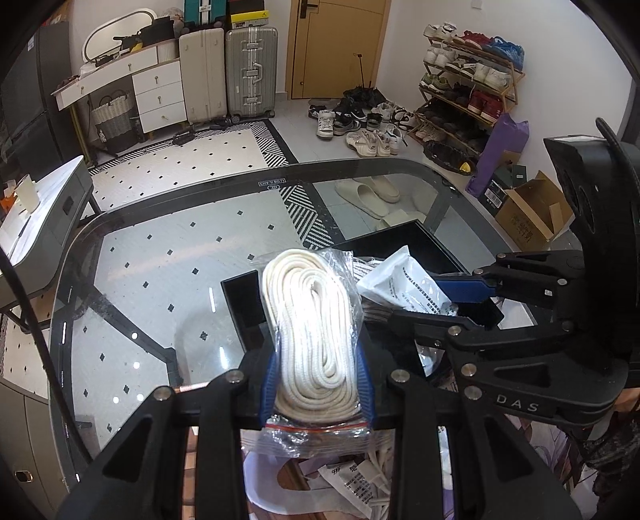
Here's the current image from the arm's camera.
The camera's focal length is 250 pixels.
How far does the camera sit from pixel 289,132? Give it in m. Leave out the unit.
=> 1.41
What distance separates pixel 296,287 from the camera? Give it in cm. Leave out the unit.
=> 12
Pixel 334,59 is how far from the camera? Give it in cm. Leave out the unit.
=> 165
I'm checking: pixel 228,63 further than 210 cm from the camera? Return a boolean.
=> False
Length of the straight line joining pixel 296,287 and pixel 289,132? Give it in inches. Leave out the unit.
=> 62
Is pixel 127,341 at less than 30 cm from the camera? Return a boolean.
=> False
